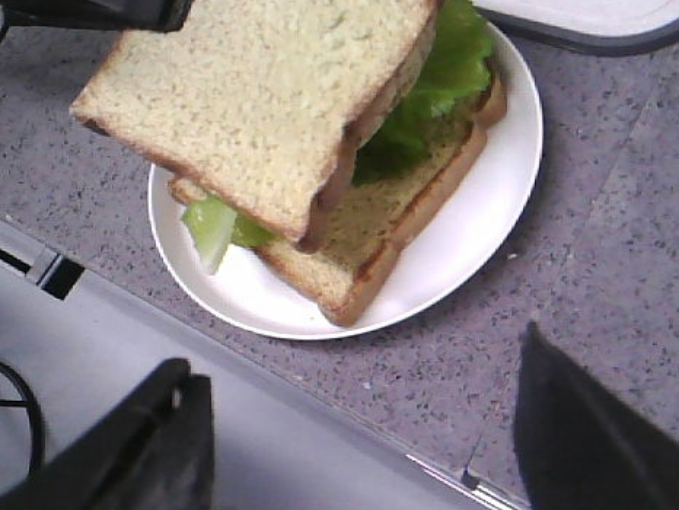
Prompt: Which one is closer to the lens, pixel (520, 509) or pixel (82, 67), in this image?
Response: Pixel (520, 509).

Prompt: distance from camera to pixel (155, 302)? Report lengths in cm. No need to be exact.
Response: ~34 centimetres.

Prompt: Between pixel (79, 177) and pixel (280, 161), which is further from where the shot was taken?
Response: Pixel (79, 177).

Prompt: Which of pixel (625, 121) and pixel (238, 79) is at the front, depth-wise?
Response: Pixel (238, 79).

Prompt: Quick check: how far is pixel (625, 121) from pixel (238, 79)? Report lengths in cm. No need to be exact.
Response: ~17 centimetres.

